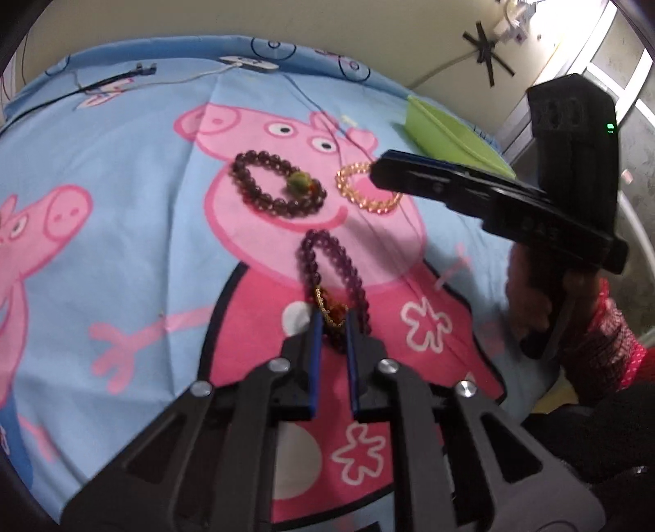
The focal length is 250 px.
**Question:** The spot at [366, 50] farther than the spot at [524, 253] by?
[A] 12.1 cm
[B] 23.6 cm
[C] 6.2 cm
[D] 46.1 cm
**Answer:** [B] 23.6 cm

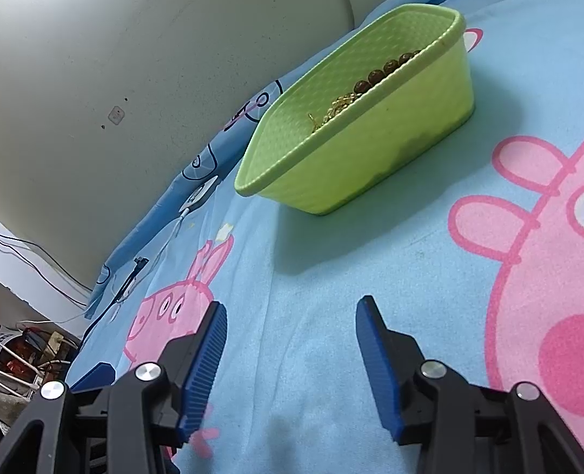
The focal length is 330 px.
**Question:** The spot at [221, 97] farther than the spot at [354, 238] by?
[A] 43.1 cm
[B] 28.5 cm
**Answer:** [B] 28.5 cm

